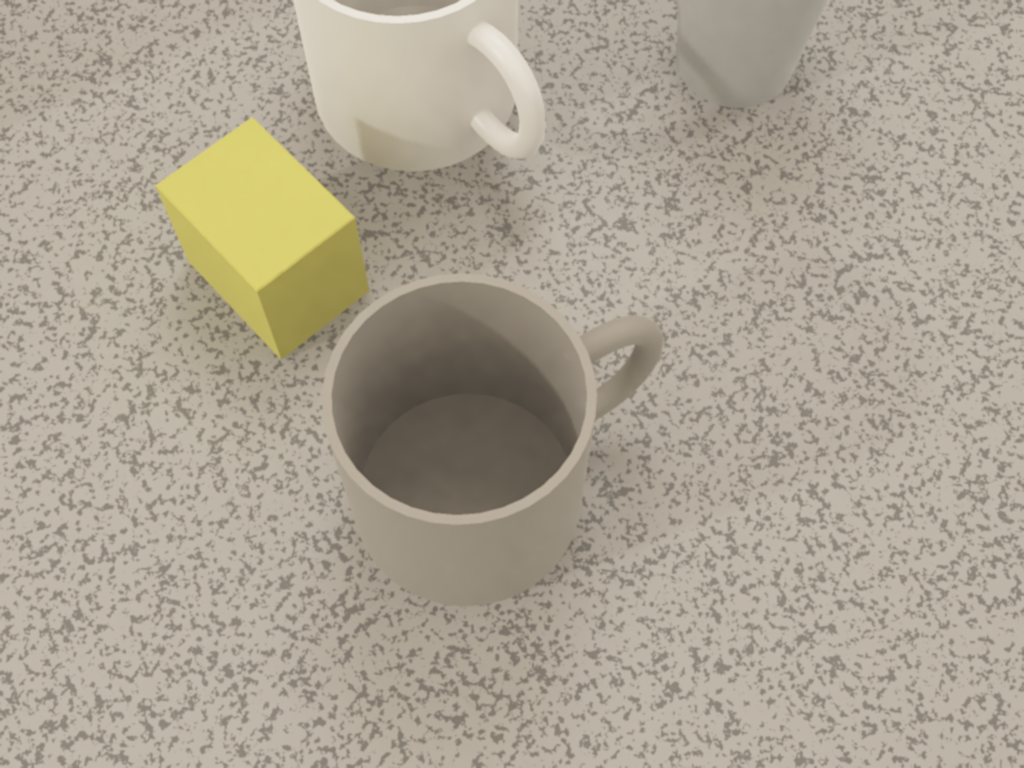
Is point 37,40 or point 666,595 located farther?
point 37,40

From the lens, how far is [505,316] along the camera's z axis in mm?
444

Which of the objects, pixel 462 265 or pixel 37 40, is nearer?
pixel 462 265

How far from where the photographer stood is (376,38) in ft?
1.570

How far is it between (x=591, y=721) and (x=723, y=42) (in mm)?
270

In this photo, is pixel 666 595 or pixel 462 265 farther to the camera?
pixel 462 265

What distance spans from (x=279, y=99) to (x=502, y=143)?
109 mm

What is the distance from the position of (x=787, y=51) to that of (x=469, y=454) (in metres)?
0.209

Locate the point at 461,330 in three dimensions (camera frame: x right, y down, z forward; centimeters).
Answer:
(-1.8, -1.9, 45.9)

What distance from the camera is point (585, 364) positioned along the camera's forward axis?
415 mm

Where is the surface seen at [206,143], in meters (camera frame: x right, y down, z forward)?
(-0.130, -0.102, 0.561)

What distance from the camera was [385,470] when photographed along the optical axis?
1.625ft

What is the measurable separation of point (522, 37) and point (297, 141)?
11.1 centimetres

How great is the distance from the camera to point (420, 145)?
539mm

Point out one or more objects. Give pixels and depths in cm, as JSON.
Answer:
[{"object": "block", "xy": [266, 236], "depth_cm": 47.6}]

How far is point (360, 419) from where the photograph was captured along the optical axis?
467 millimetres

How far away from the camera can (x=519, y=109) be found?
49.1 cm

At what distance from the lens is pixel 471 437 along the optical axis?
0.501 metres
